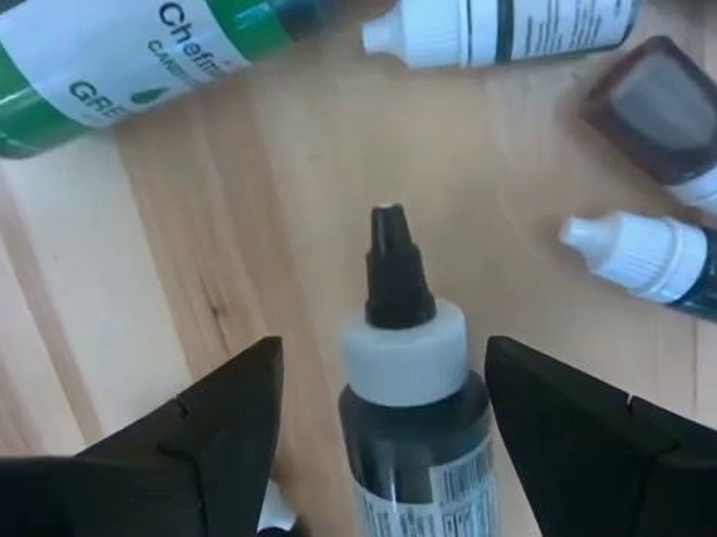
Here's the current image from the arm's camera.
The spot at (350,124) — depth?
The depth is 11.3 centimetres.

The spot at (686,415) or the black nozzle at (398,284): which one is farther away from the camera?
That's the spot at (686,415).

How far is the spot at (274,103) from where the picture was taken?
The spot at (274,103) sits about 11.2 centimetres away.

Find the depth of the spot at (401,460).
9.7 centimetres.

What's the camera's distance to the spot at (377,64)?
I'd estimate 10.8 centimetres.

